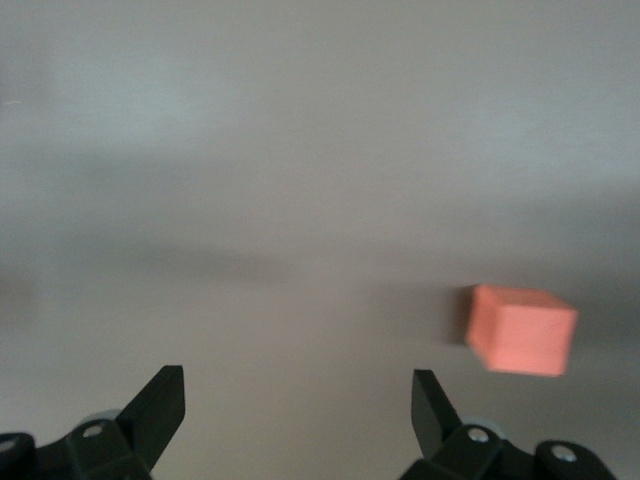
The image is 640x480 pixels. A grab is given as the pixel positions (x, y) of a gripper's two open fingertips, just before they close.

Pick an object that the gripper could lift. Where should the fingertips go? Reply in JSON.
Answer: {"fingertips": [[468, 310], [568, 284]]}

